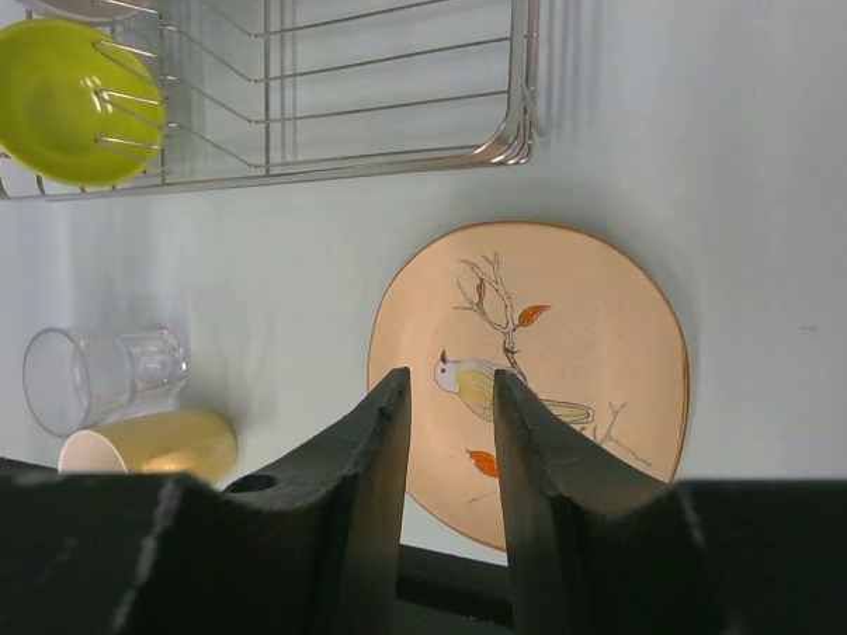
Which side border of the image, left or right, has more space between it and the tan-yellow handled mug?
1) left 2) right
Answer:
2
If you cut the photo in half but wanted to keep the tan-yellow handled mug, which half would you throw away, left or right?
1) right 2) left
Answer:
1
